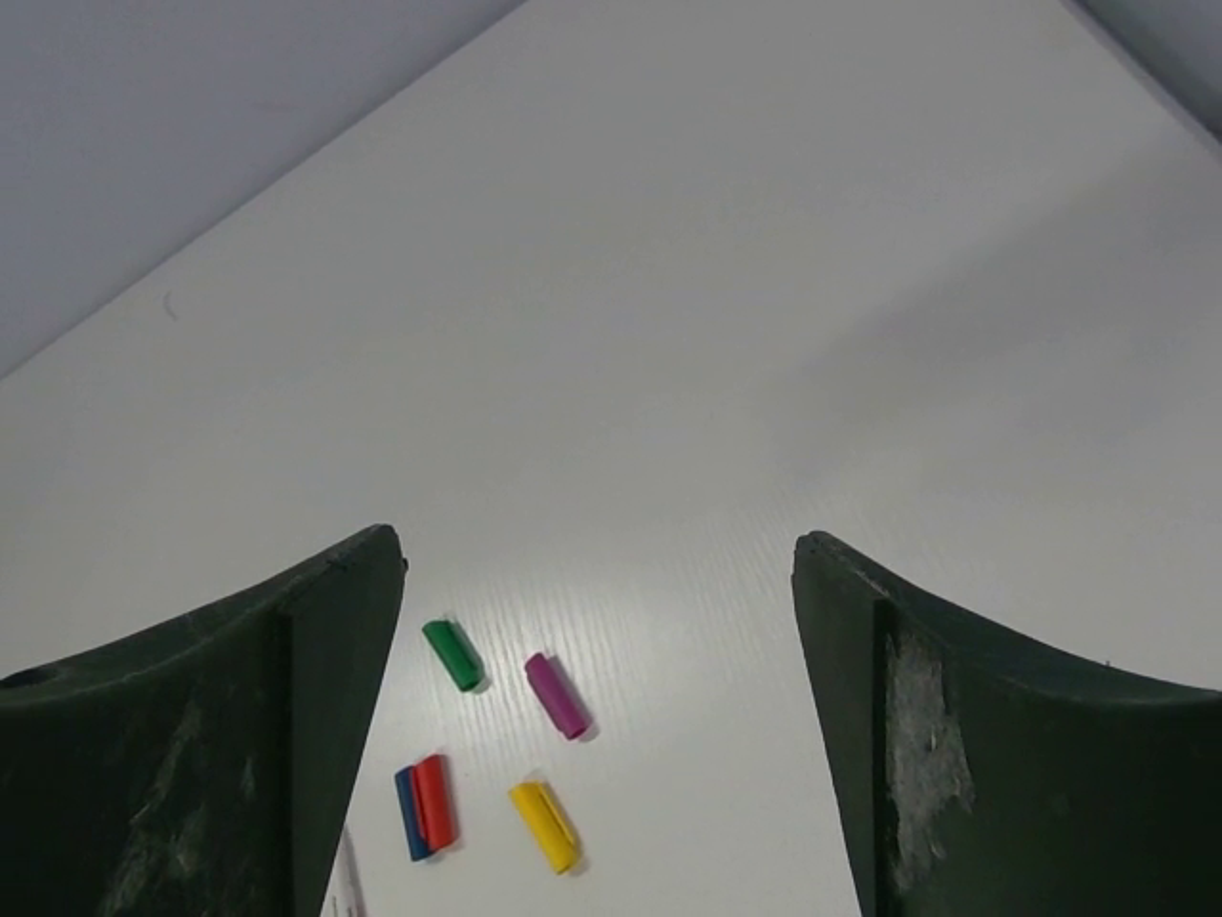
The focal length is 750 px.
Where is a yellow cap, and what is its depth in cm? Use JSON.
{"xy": [541, 812], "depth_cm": 33.0}
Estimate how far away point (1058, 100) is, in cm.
34.4
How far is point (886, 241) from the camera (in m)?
0.357
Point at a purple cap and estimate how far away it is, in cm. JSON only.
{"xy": [545, 677], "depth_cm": 34.9}
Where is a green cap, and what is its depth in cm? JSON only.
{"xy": [447, 639], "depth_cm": 38.1}
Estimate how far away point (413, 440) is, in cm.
44.6
